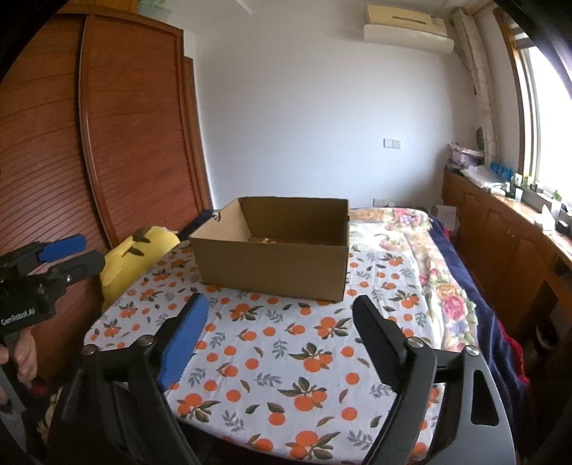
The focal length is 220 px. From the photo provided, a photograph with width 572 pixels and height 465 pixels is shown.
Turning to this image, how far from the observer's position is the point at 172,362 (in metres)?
0.068

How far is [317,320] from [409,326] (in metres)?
0.166

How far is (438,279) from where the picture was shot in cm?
72.1

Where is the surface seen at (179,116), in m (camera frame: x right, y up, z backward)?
(-0.600, 0.717, -1.072)

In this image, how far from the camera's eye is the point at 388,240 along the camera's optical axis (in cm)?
105.2

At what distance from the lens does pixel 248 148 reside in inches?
82.92

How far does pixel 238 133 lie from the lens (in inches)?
80.84

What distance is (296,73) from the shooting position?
1.631m

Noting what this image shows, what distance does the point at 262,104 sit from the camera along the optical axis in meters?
1.858

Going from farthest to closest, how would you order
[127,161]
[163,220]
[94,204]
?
[163,220] > [127,161] > [94,204]

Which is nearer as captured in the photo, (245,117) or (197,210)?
(197,210)

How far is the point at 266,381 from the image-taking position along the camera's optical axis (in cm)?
26.2

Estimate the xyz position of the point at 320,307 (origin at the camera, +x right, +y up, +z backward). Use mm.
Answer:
(73, -129, -385)

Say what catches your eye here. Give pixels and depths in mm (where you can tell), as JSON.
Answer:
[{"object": "dark blue blanket", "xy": [472, 288]}, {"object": "reddish-brown slatted wooden wardrobe", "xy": [118, 143], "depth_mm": 706}]

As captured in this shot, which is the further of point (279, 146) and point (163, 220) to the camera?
point (279, 146)

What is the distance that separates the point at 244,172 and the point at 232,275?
199.1 cm

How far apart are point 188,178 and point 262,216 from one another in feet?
2.868

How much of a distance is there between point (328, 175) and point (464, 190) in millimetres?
1311
